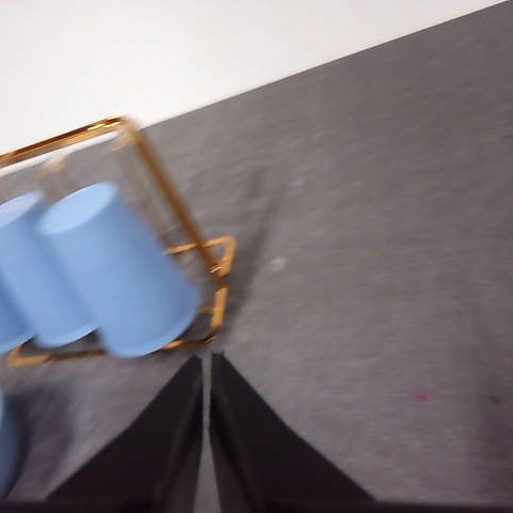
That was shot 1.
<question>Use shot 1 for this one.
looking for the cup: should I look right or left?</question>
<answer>left</answer>
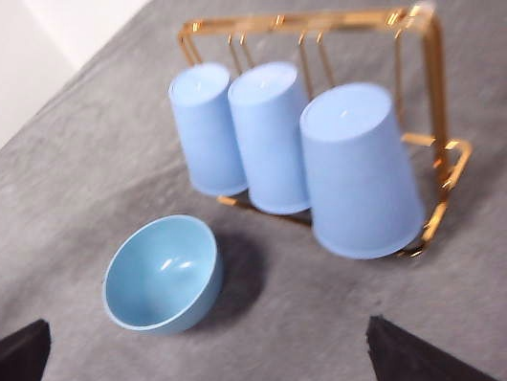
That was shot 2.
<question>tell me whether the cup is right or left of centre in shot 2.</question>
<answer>right</answer>
